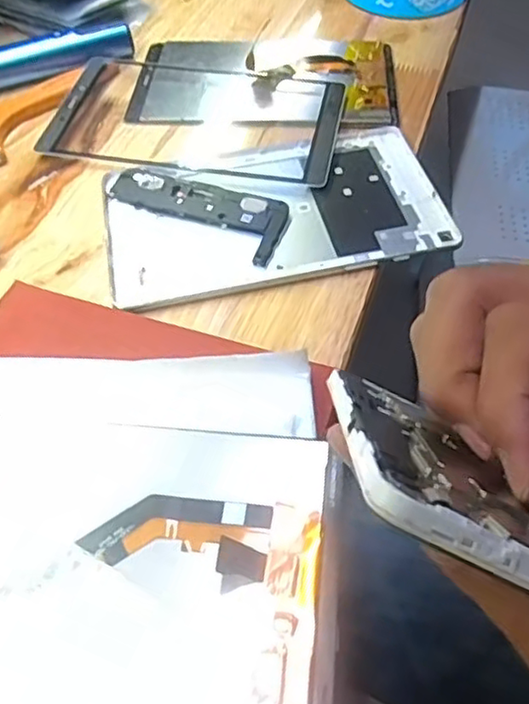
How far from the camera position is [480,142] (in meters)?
0.841

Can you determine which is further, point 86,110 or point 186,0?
point 186,0

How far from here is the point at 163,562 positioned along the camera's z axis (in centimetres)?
26.4

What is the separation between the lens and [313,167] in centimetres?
42.6

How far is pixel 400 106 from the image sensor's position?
46.3cm

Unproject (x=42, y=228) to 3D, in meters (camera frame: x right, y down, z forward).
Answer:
(-0.139, -0.078, 0.406)

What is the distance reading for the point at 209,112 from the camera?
0.458m

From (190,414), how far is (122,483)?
0.139ft

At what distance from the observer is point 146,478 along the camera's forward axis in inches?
11.20

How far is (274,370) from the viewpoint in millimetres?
310

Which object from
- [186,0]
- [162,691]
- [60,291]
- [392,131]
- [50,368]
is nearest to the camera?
[162,691]

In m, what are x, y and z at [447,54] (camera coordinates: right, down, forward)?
(0.151, -0.246, 0.510)

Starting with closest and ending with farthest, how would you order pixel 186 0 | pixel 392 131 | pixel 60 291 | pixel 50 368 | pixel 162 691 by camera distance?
pixel 162 691
pixel 50 368
pixel 60 291
pixel 392 131
pixel 186 0

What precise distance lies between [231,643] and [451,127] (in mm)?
777

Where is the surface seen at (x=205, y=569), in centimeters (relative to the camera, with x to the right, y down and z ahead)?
(-2.3, 8.5, 26.3)

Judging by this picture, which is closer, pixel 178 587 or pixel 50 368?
pixel 178 587

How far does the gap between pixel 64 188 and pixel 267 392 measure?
8.70 inches

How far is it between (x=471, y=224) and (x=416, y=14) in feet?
0.939

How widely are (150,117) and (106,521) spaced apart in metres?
0.309

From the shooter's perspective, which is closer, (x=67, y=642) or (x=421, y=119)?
(x=67, y=642)

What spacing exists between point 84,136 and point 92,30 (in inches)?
4.12

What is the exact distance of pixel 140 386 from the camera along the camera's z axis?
31.4 cm

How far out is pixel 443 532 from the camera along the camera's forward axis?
0.127 meters
